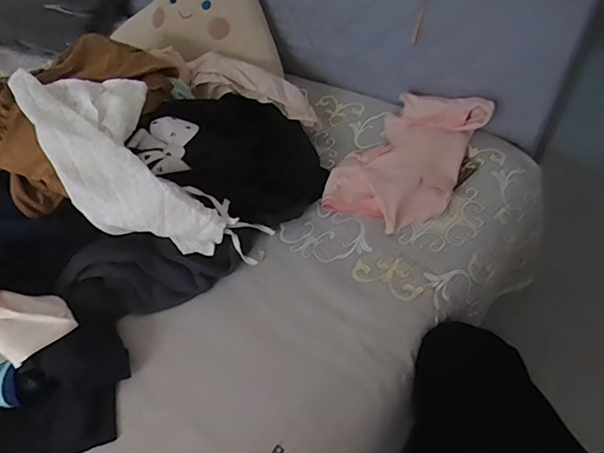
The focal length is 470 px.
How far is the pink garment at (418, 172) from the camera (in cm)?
79.5
